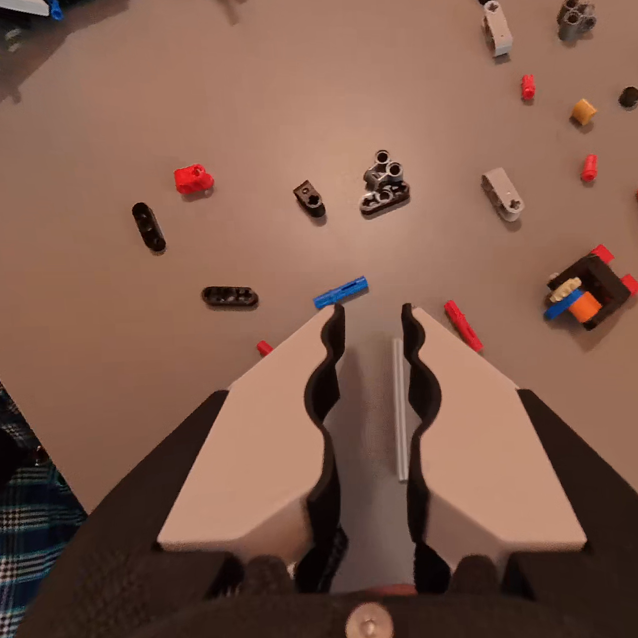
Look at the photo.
**Question:** how far behind point <504, 591>, depth-wise, is the small black-and-red sub-assembly at <589, 286> in millimetres? Just the number.
**Answer:** 96

**Question:** the depth at point <53, 186> in millimetres? Just the number.
**Answer:** 216

**Question:** Distance of point <246, 218> from the lens in millimetres? Just the number.
**Answer:** 193

**Question:** Find the depth of point <356, 347>. Give it in millimetres. Just the number.
**Answer:** 169

